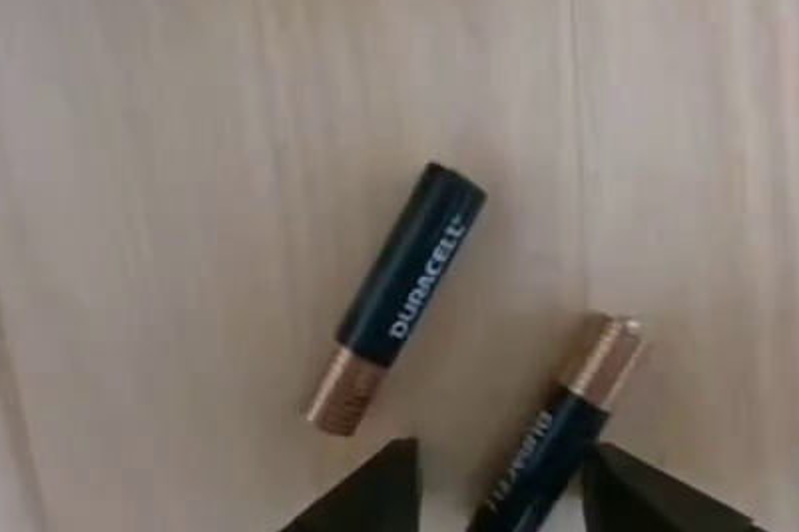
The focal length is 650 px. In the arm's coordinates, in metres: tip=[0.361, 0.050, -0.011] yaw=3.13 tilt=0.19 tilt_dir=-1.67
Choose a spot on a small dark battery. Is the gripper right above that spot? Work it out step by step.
Small dark battery: pixel (570, 419)
Going straight down, the gripper lands at: (504, 464)
Error right in the picture: about 0.009 m
Error up in the picture: about 0.010 m
Picture right, in the arm's axes = (cos(yaw), sin(yaw)) = (cos(3.13), sin(3.13)) = (-1.000, 0.012)
Picture up, in the arm's axes = (-sin(yaw), cos(yaw)) = (-0.012, -1.000)
Move = error right * picture right + error up * picture up = 0.009 * (-1.000, 0.012) + 0.010 * (-0.012, -1.000) = (-0.009, -0.010) m
Goal = tip + move = (0.361, 0.050) + (-0.009, -0.010) = (0.352, 0.040) m
Length of the move = sqrt((-0.009)^2 + (-0.010)^2) = 0.013 m
Lined up (within 0.02 m)? 0.013 < 0.02, so yes
